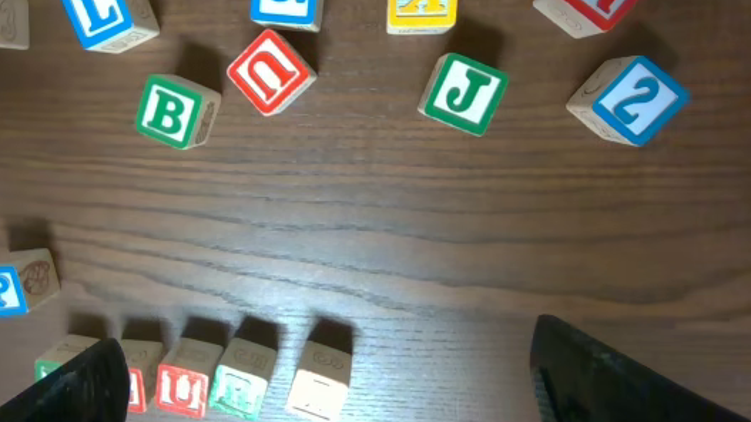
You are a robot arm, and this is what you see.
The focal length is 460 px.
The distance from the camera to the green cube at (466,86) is 209 mm.
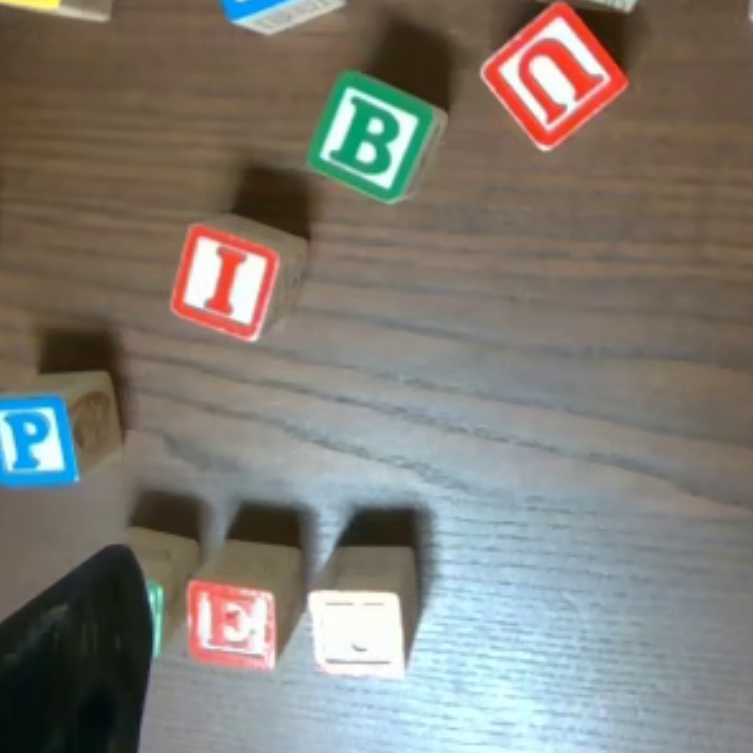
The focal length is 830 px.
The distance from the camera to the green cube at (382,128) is 236 mm.
